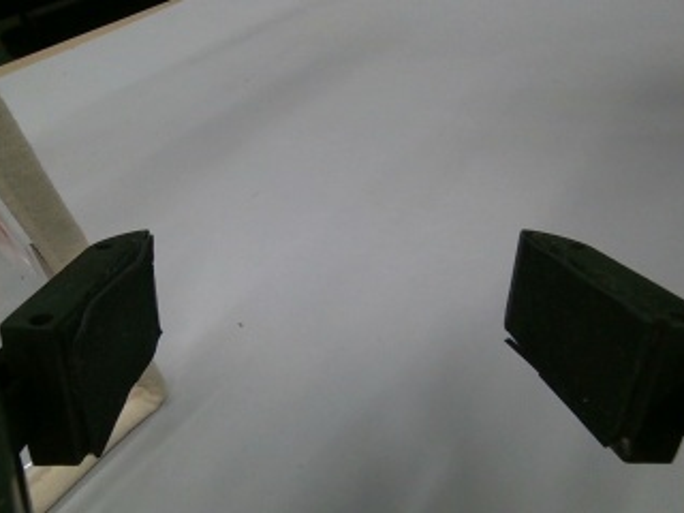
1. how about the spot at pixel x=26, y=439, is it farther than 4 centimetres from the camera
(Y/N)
Y
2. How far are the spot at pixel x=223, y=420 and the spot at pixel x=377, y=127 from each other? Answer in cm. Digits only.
18.7
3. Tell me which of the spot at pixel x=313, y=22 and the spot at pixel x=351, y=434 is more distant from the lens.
spot at pixel x=313, y=22
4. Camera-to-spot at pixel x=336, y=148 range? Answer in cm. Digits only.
25.6
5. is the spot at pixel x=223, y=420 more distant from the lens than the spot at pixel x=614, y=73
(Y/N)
N
